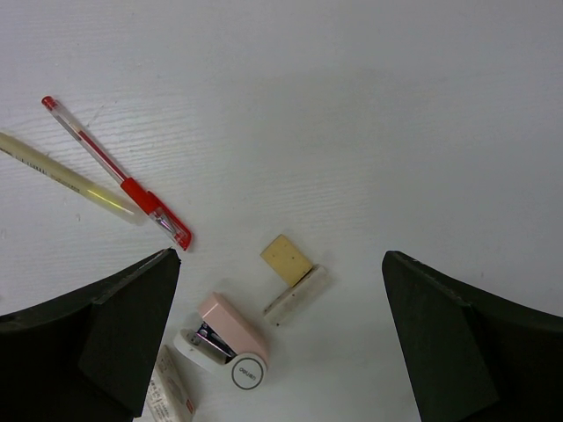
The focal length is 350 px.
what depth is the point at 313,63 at The distance from the camera to the point at 313,63 is 26.2 cm.
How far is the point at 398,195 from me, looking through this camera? The distance between the lens and the point at 398,195 is 26.1 cm.
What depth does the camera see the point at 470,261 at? The point at 470,261 sits 26.3 cm from the camera.
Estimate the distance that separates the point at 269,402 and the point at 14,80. The estimated distance from the point at 14,80 to the point at 269,402 is 29.8 cm.
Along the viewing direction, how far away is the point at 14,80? The z-distance from the camera to the point at 14,80 is 24.8 cm.
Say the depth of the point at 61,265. Seen from the camera, the point at 61,265 lies at a depth of 24.4 cm.
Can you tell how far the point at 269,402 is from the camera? Relative to the camera, the point at 269,402 sits at a depth of 25.0 cm.
